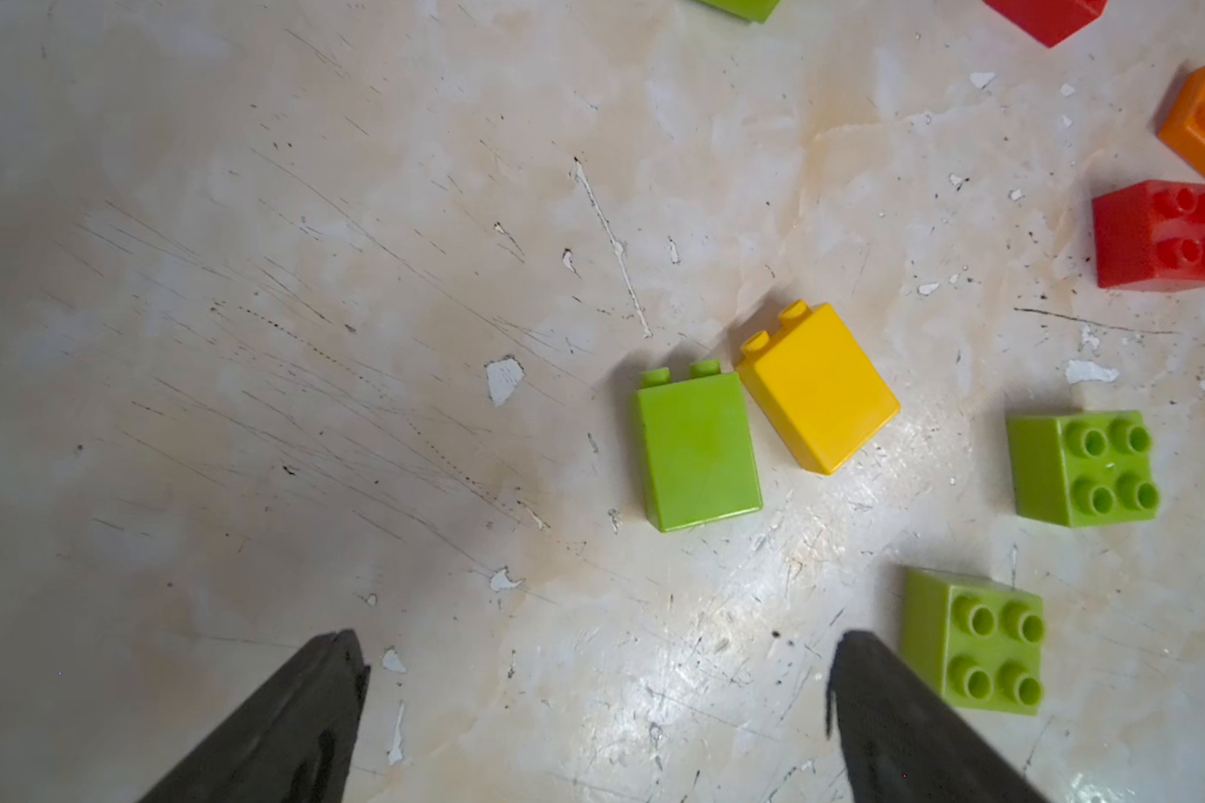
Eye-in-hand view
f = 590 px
Give your best guess for how wide the yellow brick at [821, 392] is.
Answer: 1.4 inches
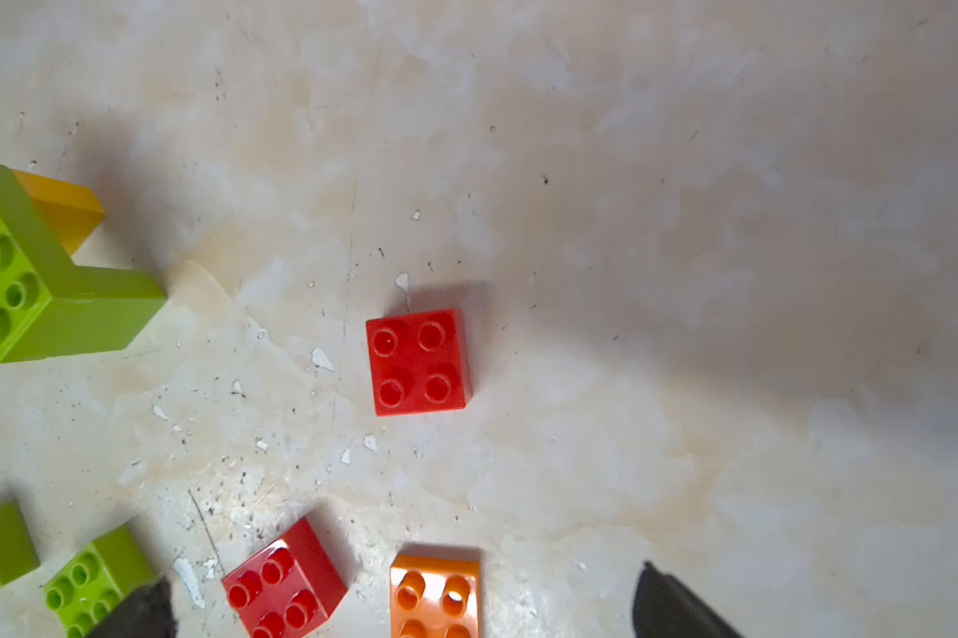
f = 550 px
Give your best guess for how wide the top red brick at [417, 350] is.
Answer: 1.3 inches
